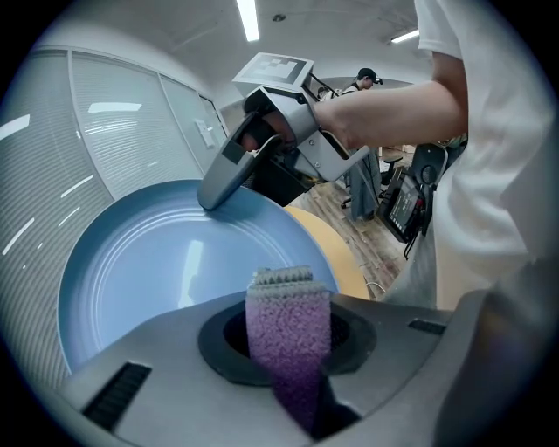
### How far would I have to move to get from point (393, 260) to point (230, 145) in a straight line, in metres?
around 1.290 m

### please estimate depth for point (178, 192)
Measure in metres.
around 0.121 m

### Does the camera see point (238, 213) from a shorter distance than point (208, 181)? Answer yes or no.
no

